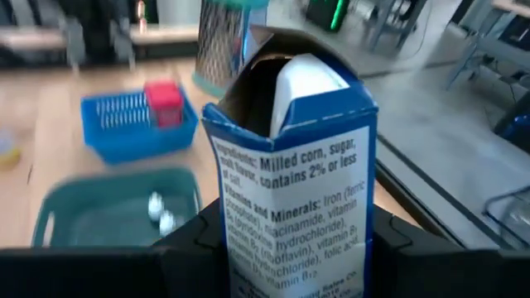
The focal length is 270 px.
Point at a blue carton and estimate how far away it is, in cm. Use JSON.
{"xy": [296, 177], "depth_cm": 5.0}
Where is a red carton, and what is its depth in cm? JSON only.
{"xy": [162, 91], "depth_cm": 39.8}
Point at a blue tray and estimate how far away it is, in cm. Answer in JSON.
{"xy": [113, 115], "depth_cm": 43.8}
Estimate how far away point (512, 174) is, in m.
1.93
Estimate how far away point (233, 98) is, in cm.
6.7
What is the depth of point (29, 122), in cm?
42.8
